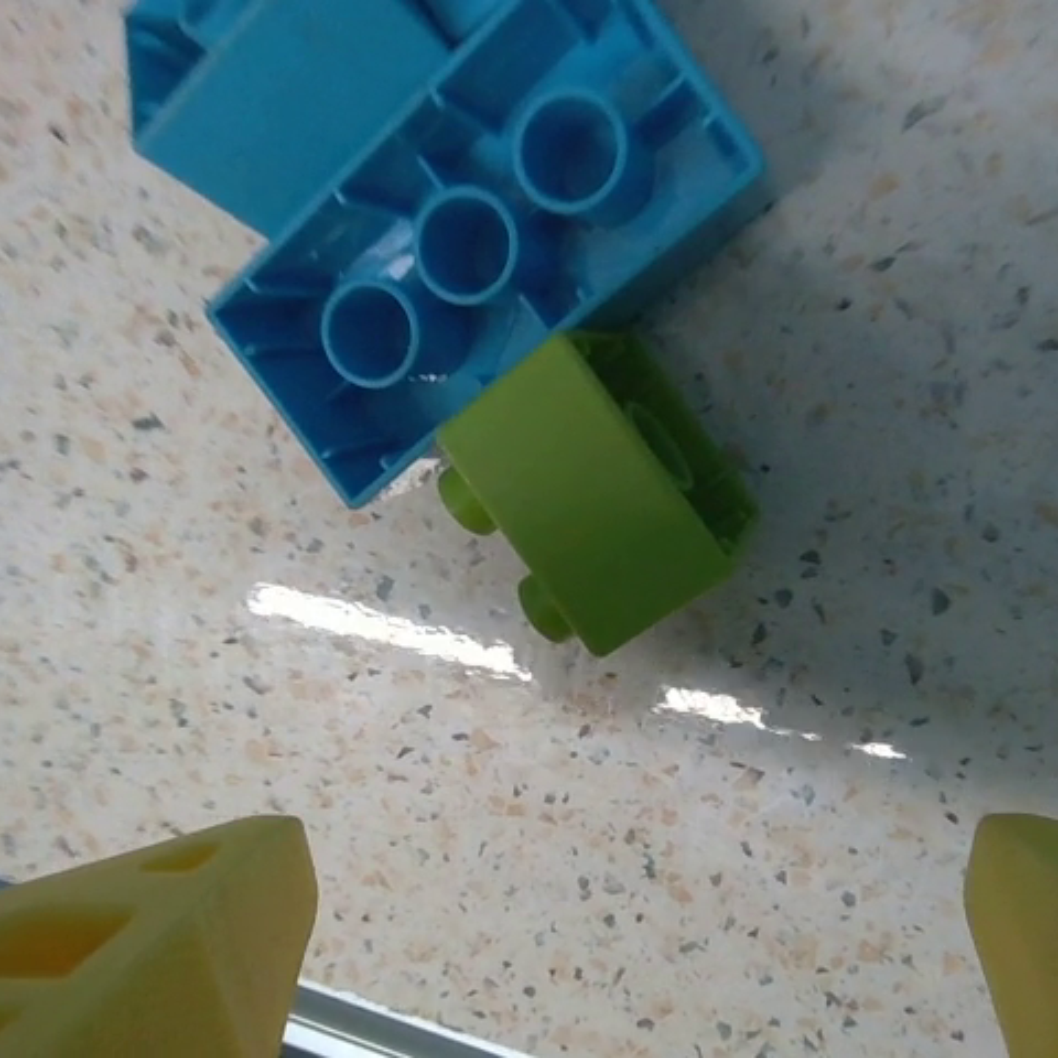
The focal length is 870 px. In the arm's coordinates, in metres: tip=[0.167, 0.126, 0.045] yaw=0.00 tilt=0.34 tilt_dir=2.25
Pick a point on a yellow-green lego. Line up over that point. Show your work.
Yellow-green lego: at (589, 497)
Going straight down, the gripper lands at: (692, 720)
Error right in the picture ≈ -0.006 m
Error up in the picture ≈ 0.039 m
Picture right, in the arm's axes = (cos(yaw), sin(yaw)) = (cos(0.00), sin(0.00)) = (1.000, 0.000)
Picture up, in the arm's axes = (-sin(yaw), cos(yaw)) = (0.000, 1.000)
Move = error right * picture right + error up * picture up = -0.006 * (1.000, 0.000) + 0.039 * (0.000, 1.000) = (-0.006, 0.039) m
New position = tip + move = (0.167, 0.126) + (-0.006, 0.039) = (0.161, 0.165) m
Length of the move = sqrt((-0.006)^2 + 0.039^2) = 0.039 m
Lined up before the move (within 0.02 m)? 0.039 >= 0.02, so no
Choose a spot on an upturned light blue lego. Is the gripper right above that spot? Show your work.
Upturned light blue lego: at (468, 245)
Going straight down, the gripper lands at: (692, 720)
Error right in the picture ≈ -0.025 m
Error up in the picture ≈ 0.067 m
Picture right, in the arm's axes = (cos(yaw), sin(yaw)) = (cos(0.00), sin(0.00)) = (1.000, 0.000)
Picture up, in the arm's axes = (-sin(yaw), cos(yaw)) = (0.000, 1.000)
Move = error right * picture right + error up * picture up = -0.025 * (1.000, 0.000) + 0.067 * (0.000, 1.000) = (-0.025, 0.067) m
New position = tip + move = (0.167, 0.126) + (-0.025, 0.067) = (0.142, 0.193) m
Length of the move = sqrt((-0.025)^2 + 0.067^2) = 0.072 m
Lined up (within 0.02 m)? 0.072 >= 0.02, so no
